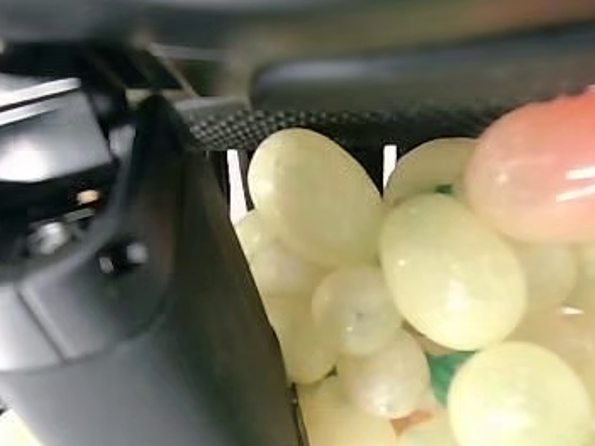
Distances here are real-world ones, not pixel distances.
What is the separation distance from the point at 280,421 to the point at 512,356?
44 millimetres

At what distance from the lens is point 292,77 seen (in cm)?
5.6

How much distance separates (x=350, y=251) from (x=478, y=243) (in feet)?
0.07

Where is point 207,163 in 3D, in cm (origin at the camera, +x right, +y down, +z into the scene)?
(-1.2, -0.7, 6.6)

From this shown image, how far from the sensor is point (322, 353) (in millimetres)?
93

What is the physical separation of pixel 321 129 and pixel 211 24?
1.85 inches

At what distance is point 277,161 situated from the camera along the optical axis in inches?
3.57

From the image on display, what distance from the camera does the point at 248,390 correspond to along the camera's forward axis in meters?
0.07

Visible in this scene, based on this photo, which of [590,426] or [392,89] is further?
[590,426]

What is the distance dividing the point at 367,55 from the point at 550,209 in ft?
0.14

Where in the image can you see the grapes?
(473, 321)

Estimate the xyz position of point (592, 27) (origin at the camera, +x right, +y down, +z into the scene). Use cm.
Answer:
(2.8, -1.8, 5.3)

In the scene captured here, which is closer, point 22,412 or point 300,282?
point 22,412

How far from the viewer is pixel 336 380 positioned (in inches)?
3.77

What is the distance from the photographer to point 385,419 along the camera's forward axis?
0.311 feet

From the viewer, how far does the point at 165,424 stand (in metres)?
0.06

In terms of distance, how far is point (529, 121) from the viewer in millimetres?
79
